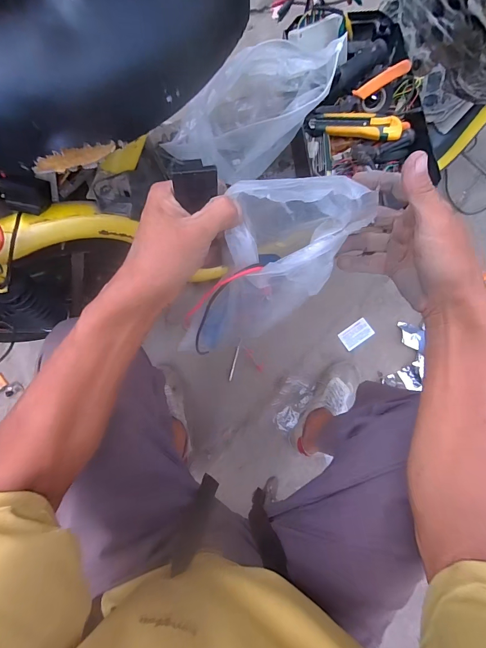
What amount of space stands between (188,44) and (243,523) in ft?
1.975

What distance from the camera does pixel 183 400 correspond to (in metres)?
0.850

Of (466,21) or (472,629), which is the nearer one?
(472,629)

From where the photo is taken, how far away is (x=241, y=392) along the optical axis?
0.866 metres

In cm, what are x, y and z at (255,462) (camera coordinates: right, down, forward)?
(3.3, 35.8, 85.7)

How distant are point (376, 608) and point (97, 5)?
624 millimetres

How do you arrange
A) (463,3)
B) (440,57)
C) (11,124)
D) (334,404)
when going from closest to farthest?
(11,124), (463,3), (440,57), (334,404)

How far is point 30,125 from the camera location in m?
0.244

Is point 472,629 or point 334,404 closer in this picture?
point 472,629

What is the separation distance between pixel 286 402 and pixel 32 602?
2.297ft

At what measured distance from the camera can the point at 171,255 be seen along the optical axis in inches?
10.32

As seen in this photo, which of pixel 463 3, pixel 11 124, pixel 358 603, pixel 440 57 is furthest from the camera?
pixel 440 57

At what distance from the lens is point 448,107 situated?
574 mm

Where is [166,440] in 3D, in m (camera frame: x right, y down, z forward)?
(-0.114, 0.173, 0.491)

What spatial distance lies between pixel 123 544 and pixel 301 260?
16.41 inches

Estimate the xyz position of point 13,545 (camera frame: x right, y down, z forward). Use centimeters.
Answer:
(-15.6, 15.1, 22.6)

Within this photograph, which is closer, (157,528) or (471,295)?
(471,295)

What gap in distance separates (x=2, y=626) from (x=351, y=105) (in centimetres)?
73.4

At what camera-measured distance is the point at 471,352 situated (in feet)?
0.929

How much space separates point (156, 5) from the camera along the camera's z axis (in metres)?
0.257

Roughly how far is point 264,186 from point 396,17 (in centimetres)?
58.9

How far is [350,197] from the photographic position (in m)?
0.297

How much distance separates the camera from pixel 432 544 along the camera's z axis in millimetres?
313
